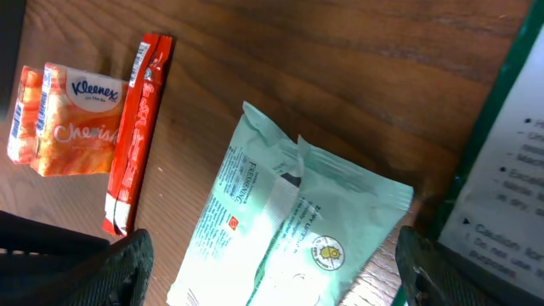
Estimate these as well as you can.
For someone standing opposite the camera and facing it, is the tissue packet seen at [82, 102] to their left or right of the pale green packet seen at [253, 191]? Right.
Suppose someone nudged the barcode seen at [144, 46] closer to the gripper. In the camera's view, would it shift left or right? Right.
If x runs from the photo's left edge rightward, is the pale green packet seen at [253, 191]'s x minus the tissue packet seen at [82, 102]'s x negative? No.
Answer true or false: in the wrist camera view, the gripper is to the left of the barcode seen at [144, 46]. False.
